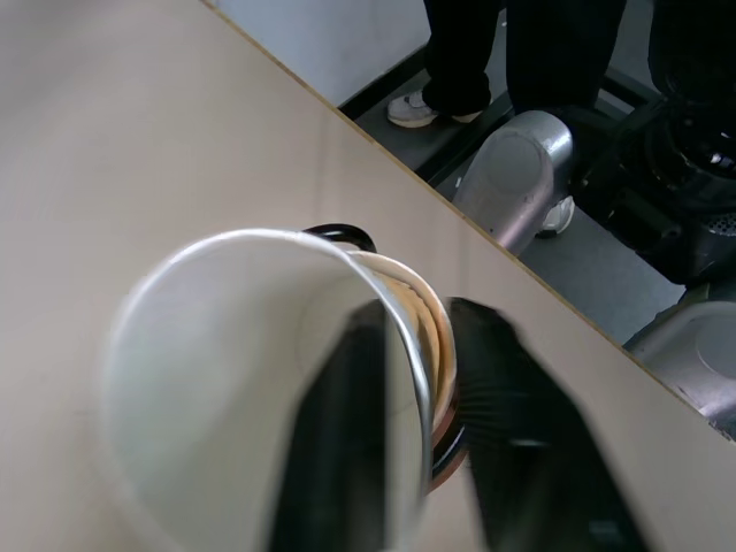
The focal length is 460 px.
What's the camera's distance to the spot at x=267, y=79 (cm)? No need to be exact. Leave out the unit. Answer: 34
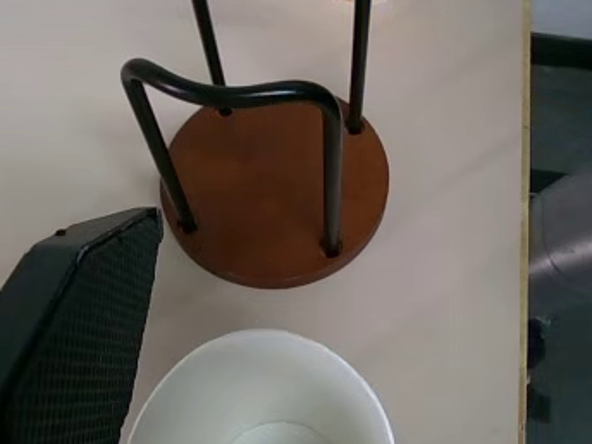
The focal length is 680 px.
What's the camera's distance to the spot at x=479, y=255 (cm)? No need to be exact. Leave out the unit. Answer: 30
